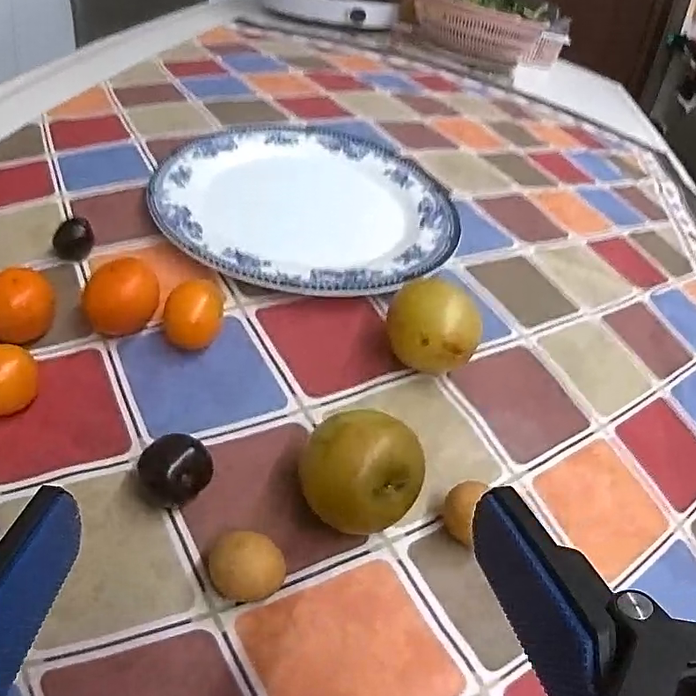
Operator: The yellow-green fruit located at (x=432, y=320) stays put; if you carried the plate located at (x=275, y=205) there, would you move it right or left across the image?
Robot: Right
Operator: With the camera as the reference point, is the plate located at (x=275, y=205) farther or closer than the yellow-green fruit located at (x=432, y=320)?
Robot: Farther
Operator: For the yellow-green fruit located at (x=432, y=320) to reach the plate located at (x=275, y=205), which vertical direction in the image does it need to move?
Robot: Up
